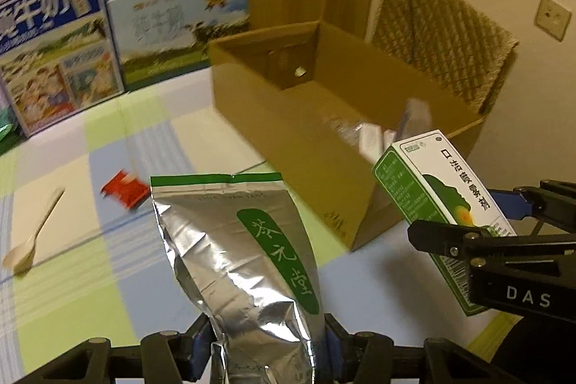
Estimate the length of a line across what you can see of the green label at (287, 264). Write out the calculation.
Real size ≈ 5.6 cm
Edge pixels: (248, 209), (319, 307)
Apparent size = √((319 - 248)² + (307 - 209)²) = 121 px
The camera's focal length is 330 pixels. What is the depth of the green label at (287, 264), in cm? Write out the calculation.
Depth = focal length · real size / apparent size = 330 · 5.6 / 121 = 15.3 cm
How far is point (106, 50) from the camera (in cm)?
46.4
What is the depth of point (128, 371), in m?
0.089
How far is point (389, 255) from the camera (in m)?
0.364
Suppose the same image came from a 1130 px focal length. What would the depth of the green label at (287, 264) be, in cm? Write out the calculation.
Depth = focal length · real size / apparent size = 1130 · 5.6 / 121 = 52.3 cm
